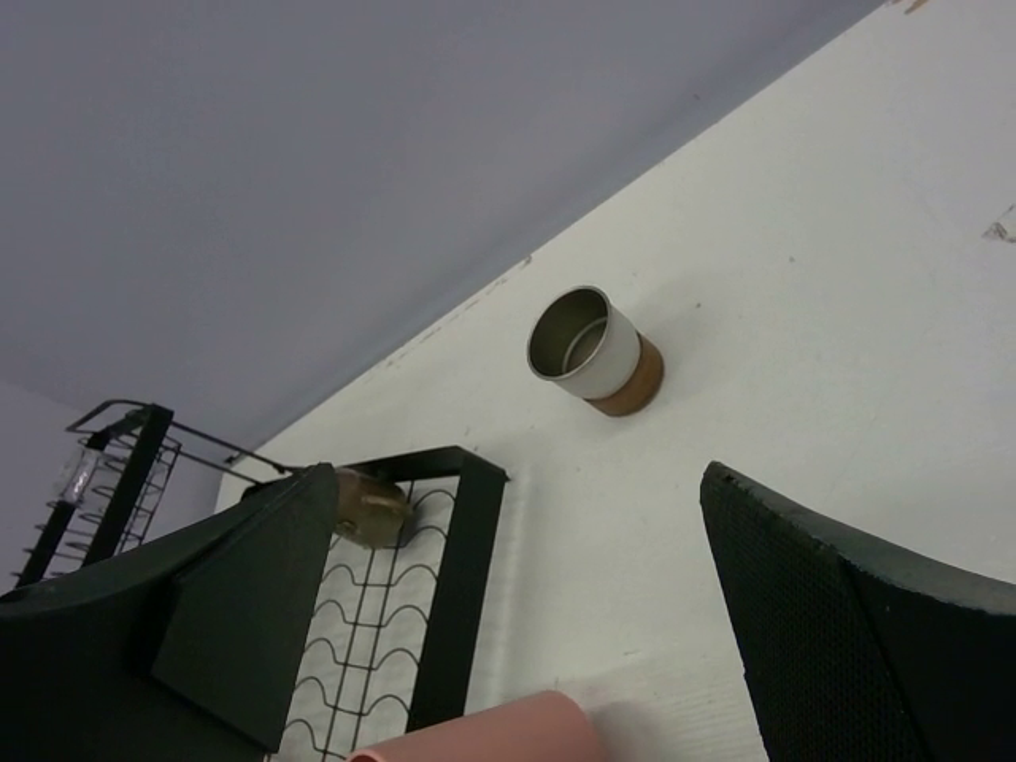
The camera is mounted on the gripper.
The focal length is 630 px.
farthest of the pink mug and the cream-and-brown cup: the cream-and-brown cup
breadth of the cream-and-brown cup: 0.07 m
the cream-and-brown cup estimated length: 0.11 m
